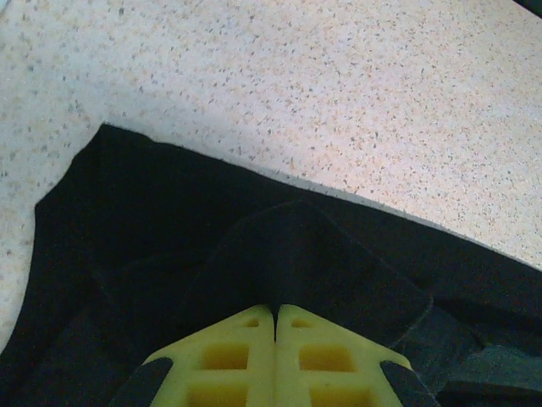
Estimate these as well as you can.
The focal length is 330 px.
> Between the point at [173, 214] and the point at [277, 142], what's the distance in centimeters?
9.3
> what depth is the point at [277, 142] at
Answer in centimeters.
24.0
> In this picture, how far from the camera is the point at [334, 125] in centimeters?
26.4
> How far back from the point at [173, 214] is the point at [250, 17] along the optical axis in centimeters?
6.3
> I want to know how far the point at [75, 166] is from the camera. Answer in centimeters.
18.2
> Any idea how far the point at [250, 17] is from the point at [334, 125] in centimeters?
10.7
> Check: the point at [517, 352] nearer than 15 cm to camera?
No.
